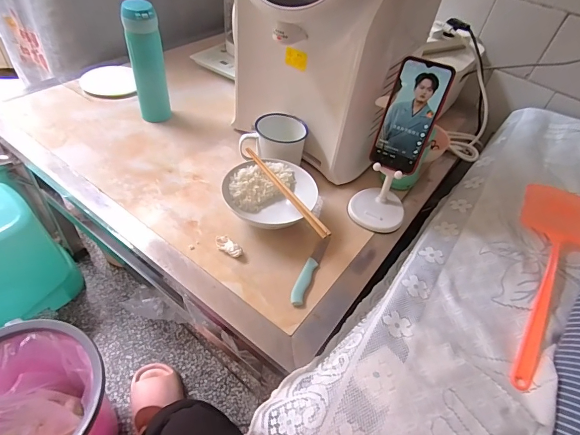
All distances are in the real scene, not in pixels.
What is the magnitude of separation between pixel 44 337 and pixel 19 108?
482 mm

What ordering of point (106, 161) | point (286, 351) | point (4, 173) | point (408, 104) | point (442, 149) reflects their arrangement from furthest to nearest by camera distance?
point (4, 173) → point (442, 149) → point (106, 161) → point (408, 104) → point (286, 351)

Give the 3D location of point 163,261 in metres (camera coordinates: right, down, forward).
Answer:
(-0.189, 0.066, 0.532)

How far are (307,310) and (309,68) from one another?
39.2 cm

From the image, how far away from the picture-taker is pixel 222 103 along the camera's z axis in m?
0.85

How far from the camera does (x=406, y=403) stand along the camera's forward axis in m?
0.39

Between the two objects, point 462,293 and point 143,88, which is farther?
point 143,88

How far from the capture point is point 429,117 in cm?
52.2

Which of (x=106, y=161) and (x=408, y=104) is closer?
(x=408, y=104)

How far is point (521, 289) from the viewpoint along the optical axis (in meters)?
0.55

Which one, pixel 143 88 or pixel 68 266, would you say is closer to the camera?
pixel 143 88

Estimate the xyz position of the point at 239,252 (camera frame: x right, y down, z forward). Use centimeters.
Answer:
(-7.7, 5.3, 54.5)

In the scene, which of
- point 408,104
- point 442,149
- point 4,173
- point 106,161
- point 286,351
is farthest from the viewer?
point 4,173

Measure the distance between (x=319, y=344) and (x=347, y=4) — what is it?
18.10 inches

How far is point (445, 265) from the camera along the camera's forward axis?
0.57 metres

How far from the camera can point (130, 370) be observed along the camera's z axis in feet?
3.01

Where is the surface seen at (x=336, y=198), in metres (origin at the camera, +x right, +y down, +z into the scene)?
(0.088, -0.035, 0.670)

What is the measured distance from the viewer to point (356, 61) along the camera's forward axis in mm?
527

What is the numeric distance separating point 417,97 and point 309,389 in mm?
424

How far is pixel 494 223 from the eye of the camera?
64.3cm

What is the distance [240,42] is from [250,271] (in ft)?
1.34

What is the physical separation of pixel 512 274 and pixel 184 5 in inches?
43.86

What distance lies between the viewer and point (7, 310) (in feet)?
2.99
